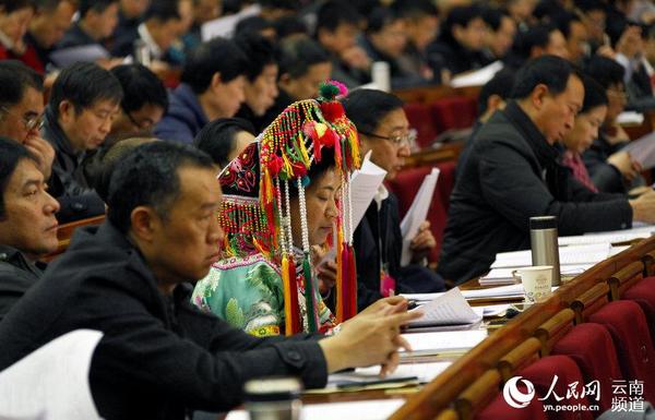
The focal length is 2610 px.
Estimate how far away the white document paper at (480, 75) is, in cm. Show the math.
Edges: (450, 85), (503, 65)
Actual size ≈ 36.2 cm
Size in pixels = sqrt((503 - 450)^2 + (85 - 65)^2) = 57 px
Distance from the camera = focal length * actual size / size in pixels = 2610 * 36.2 / 57 = 1657.6 cm
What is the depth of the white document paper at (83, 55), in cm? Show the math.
Edges: (50, 60), (107, 50)
Actual size ≈ 27.0 cm
Size in pixels = sqrt((107 - 50)^2 + (60 - 50)^2) = 58 px
Distance from the camera = focal length * actual size / size in pixels = 2610 * 27.0 / 58 = 1215.0 cm
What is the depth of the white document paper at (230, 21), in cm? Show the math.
Edges: (200, 35), (260, 12)
Actual size ≈ 36.1 cm
Size in pixels = sqrt((260 - 200)^2 + (35 - 12)^2) = 64 px
Distance from the camera = focal length * actual size / size in pixels = 2610 * 36.1 / 64 = 1472.2 cm
